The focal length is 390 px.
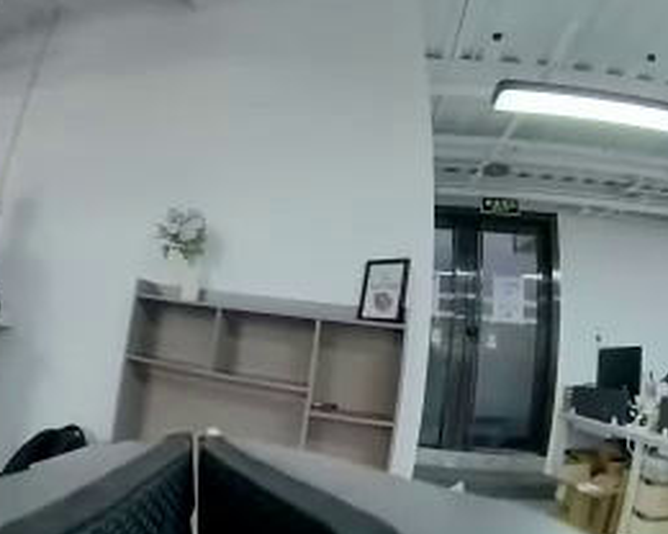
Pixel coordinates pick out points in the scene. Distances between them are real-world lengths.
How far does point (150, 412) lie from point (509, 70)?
8.884ft

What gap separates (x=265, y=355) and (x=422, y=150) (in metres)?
0.91

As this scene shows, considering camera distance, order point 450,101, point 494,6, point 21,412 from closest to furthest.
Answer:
point 21,412
point 494,6
point 450,101

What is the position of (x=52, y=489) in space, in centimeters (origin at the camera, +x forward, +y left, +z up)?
(6.2, 5.6, -5.0)

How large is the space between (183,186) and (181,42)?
2.516ft

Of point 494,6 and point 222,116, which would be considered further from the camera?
point 494,6

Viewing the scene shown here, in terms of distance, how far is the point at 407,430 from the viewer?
1229 mm

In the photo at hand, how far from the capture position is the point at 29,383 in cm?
124.5

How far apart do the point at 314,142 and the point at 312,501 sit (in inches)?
56.98

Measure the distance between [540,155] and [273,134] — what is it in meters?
2.57

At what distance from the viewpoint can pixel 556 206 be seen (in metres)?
4.12

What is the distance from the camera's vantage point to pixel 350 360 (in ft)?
4.21

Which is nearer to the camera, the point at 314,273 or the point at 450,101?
the point at 314,273

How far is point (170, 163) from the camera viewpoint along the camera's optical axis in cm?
142.4

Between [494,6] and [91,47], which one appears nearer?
[91,47]

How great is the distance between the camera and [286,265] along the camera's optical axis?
134.5 cm

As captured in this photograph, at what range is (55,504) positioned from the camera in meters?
0.06

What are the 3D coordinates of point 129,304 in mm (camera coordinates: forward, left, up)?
(1316, 753, -151)

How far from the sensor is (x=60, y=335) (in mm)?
1288

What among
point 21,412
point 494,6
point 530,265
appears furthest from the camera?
point 530,265

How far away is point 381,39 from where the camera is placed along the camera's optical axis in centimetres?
152.0

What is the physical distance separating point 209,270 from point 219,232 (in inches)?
5.85

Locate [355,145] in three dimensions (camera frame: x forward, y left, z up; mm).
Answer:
(1427, -92, 442)
